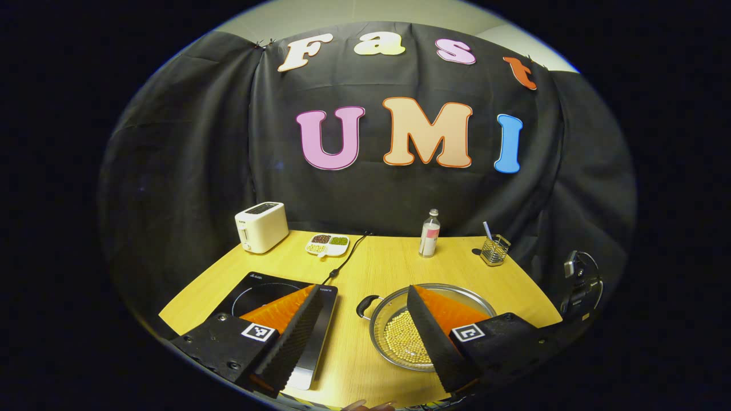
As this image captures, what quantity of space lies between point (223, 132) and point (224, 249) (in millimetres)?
594

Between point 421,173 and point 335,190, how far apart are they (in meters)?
0.36

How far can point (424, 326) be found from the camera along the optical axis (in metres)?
0.10

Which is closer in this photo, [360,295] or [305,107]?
[360,295]

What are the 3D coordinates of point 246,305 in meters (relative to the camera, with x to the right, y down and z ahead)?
(-0.264, 0.239, 0.287)

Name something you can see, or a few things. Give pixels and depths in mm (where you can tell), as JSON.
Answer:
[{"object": "clear bottle", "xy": [429, 233]}, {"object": "white toaster", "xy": [260, 226], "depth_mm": 571}, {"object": "wire holder", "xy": [494, 250]}]

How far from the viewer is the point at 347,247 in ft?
2.20

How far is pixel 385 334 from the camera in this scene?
279 millimetres

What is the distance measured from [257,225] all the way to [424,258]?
0.59 meters

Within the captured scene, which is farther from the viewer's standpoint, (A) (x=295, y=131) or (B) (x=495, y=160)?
(A) (x=295, y=131)

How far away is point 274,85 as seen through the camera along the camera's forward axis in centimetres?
59.9

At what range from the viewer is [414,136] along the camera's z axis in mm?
603

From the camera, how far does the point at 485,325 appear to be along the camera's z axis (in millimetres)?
63

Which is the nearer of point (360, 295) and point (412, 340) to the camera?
point (412, 340)

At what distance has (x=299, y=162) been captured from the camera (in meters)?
0.74

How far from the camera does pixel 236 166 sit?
2.209ft

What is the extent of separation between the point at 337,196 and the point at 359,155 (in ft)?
0.70

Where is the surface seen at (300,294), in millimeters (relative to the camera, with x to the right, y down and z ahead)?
(-53, 76, 125)
